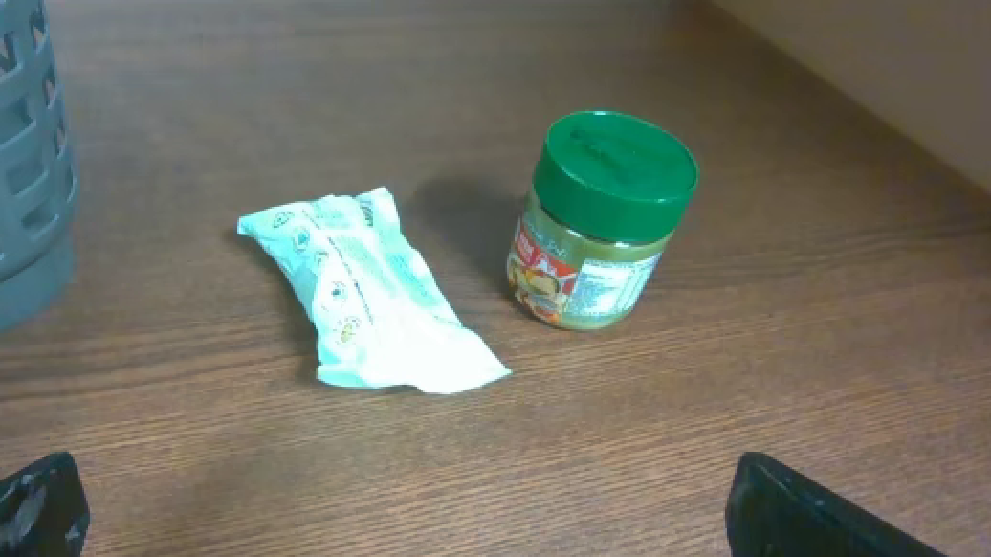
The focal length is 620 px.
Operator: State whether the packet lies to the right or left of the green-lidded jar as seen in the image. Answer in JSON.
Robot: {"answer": "left"}
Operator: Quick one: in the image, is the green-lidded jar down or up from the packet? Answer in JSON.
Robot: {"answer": "up"}
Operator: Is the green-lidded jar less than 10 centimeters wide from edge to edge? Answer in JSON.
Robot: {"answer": true}
